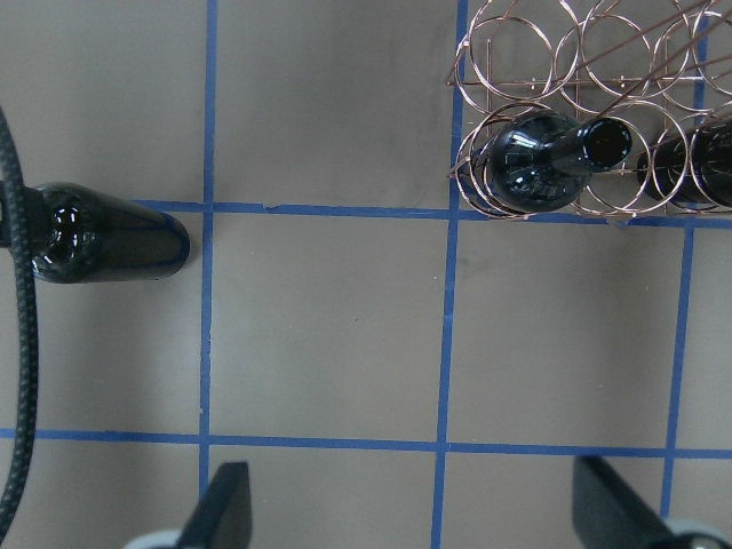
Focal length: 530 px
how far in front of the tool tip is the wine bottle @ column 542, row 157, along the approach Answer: About 18.6 cm
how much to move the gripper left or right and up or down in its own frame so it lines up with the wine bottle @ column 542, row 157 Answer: Right: 9.8 cm / up: 11.6 cm
